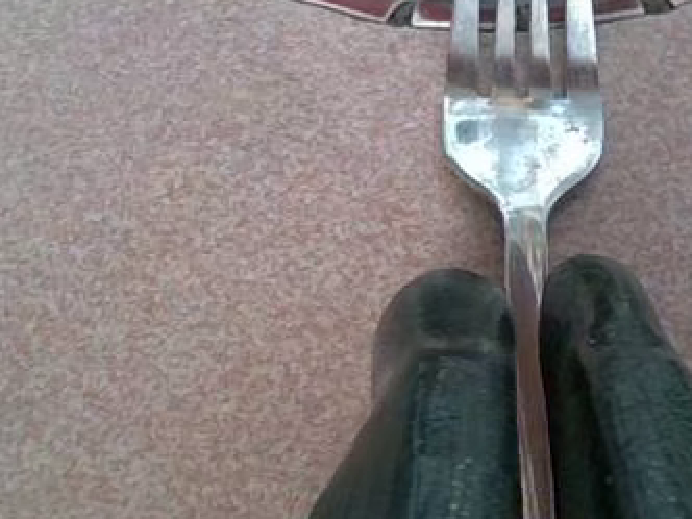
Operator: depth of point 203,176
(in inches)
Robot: 5.1in, roughly.
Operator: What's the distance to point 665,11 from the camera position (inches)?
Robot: Somewhere near 5.2in.
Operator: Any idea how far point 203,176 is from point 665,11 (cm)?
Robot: Close to 7.9cm.
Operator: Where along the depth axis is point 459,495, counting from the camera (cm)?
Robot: Its depth is about 6.0cm.
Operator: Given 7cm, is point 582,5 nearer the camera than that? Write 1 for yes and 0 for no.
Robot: 0
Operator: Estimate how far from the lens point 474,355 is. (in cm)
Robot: Estimated at 7.7cm.
